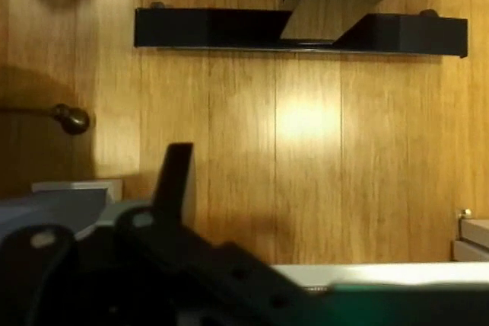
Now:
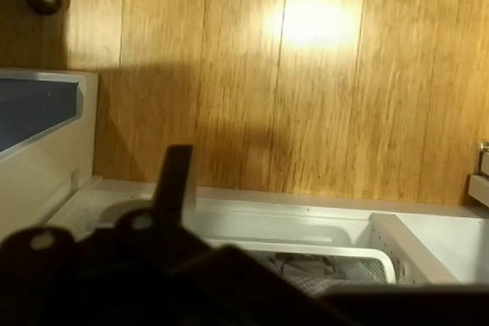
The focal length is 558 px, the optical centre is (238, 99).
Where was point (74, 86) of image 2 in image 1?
[103, 191]
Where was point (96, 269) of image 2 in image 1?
on the gripper
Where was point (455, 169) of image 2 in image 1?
[439, 237]
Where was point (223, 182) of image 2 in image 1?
hidden
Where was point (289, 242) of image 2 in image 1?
hidden
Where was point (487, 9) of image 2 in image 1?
[445, 96]
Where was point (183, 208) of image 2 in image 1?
on the gripper
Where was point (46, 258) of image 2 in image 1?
on the gripper
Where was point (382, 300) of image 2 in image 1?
on the gripper
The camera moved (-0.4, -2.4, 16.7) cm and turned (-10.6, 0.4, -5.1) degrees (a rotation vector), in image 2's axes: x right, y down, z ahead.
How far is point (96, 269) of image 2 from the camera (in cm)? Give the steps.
Match in image 1: it moves with the camera, so can't triangulate
Depth by eye ≈ 11.1 cm
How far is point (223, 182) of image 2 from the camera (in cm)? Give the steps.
Match in image 1: hidden, so can't triangulate
Depth by eye ≈ 96.0 cm
